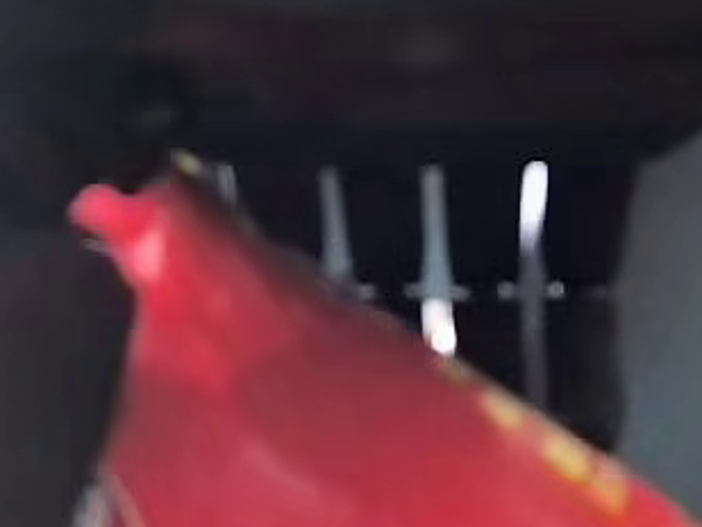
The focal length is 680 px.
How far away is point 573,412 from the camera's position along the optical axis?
10.6 centimetres

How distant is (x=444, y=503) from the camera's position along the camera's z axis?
76 mm

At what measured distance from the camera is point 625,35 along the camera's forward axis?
0.178 ft

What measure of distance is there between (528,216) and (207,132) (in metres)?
0.052

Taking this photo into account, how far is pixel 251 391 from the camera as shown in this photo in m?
0.080

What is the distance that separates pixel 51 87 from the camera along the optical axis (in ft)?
0.208

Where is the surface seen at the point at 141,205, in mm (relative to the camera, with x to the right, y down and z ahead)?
(-24, -6, 85)

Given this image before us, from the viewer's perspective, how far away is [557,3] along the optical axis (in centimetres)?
5.2

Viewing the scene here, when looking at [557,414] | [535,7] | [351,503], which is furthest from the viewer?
[557,414]

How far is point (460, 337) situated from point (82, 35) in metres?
0.072

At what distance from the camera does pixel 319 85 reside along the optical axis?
0.207 ft

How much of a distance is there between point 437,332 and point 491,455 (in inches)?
2.22

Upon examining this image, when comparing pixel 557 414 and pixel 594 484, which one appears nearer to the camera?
pixel 594 484

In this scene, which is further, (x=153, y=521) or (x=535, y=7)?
(x=153, y=521)

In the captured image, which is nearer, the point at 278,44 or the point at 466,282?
the point at 278,44

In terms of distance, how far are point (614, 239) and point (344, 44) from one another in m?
0.062

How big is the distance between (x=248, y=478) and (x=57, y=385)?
22 mm

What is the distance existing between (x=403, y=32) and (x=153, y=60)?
21mm

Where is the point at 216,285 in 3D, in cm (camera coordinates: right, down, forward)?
(-1.5, 0.3, 8.5)

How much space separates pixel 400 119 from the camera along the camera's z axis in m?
0.067

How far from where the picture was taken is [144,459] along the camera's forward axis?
0.082 meters

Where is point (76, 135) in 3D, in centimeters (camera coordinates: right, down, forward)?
(-2.3, -1.1, 6.5)

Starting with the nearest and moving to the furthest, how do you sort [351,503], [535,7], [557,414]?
[535,7]
[351,503]
[557,414]
